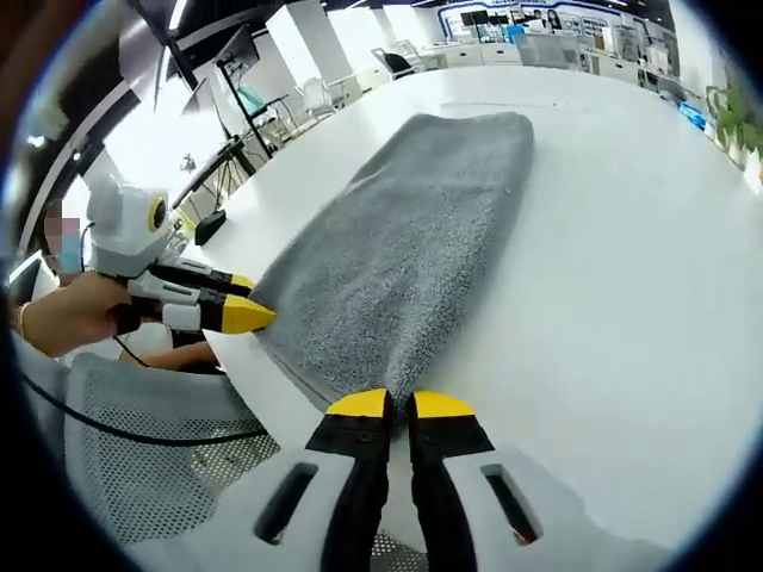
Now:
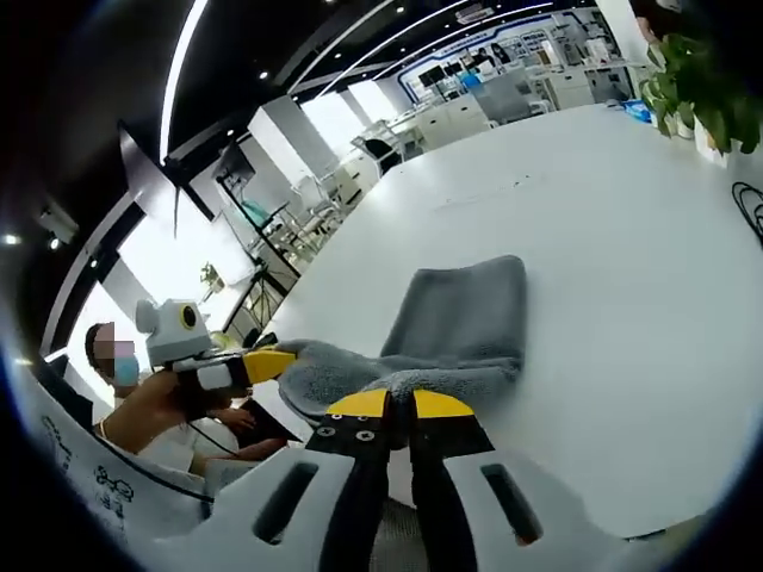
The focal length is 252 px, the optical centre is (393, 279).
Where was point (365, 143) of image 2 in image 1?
[385, 56]
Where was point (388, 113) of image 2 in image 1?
[417, 40]
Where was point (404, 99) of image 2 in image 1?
[438, 32]
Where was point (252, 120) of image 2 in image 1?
[272, 17]
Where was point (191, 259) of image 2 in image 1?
[173, 146]
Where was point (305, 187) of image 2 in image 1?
[310, 88]
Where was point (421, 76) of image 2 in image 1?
[463, 15]
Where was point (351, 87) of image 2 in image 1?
[386, 7]
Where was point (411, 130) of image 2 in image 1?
[437, 57]
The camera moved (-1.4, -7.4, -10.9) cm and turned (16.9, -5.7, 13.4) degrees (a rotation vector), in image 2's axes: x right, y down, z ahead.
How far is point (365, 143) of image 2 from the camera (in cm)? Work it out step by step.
Same point in image 1: (385, 56)
Lens distortion: too large to triangulate
Depth ≈ 253.5 cm
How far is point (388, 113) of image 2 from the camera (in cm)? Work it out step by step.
Same point in image 1: (417, 40)
Lens distortion: too large to triangulate
Depth ≈ 554.1 cm
